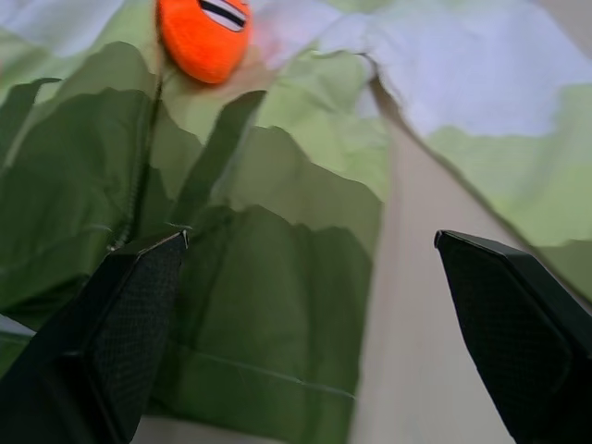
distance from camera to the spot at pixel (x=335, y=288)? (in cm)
It's 16.8 centimeters away.
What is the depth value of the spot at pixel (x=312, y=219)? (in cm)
Roughly 18.8 centimeters from the viewpoint.
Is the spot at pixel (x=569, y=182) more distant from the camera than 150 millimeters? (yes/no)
Yes.
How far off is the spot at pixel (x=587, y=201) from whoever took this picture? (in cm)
Its depth is about 23.9 centimeters.
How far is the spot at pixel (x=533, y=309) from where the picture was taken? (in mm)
Depth: 64 millimeters.
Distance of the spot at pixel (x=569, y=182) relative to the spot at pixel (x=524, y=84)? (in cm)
Somewhere around 8.8 centimeters.
